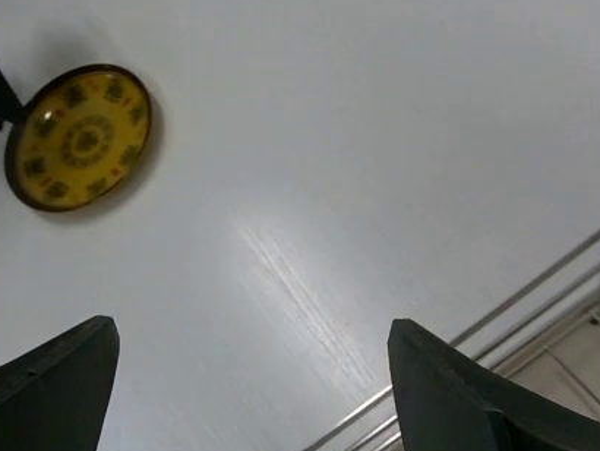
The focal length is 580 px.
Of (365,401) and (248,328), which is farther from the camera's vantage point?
(248,328)

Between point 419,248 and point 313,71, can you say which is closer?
point 419,248

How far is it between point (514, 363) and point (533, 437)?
297mm

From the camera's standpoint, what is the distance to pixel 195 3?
0.555 m

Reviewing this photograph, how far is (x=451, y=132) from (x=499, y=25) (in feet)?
0.332

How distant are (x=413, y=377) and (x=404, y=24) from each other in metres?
0.414

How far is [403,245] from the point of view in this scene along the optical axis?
1.339 feet

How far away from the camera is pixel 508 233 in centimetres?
39.4

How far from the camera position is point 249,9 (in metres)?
0.534

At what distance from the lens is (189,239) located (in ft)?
1.483

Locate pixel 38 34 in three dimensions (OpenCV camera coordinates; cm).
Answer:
(-27.4, -20.0, 59.7)

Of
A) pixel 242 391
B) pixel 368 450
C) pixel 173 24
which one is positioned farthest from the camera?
pixel 173 24

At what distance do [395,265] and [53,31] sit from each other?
43.8cm

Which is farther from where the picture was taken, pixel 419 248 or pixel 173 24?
pixel 173 24

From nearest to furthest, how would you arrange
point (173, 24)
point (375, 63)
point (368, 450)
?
point (368, 450), point (375, 63), point (173, 24)

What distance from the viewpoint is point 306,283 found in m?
0.414

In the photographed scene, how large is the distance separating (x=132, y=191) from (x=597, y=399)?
0.371m

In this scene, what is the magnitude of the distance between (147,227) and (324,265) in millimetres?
154

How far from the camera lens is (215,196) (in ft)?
1.517

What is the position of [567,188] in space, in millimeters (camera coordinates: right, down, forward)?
(180, -25, 397)

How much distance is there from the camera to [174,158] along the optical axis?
1.597 feet

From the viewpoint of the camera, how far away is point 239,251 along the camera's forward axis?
0.437m

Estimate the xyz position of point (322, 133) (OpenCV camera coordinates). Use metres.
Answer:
(0.017, -0.072, 0.461)
